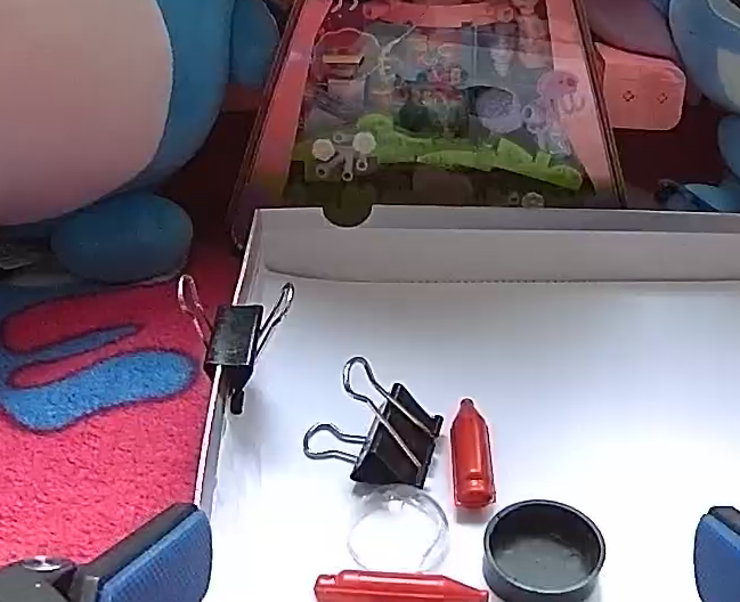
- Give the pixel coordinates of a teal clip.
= not in view
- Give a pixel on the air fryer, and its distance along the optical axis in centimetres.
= no air fryer visible
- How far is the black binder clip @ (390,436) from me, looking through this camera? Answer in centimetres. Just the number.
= 25.6
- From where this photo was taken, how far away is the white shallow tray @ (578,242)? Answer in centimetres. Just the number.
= 35.6
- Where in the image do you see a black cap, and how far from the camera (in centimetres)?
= (544,555), 22.9 centimetres
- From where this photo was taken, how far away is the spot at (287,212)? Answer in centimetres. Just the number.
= 34.5
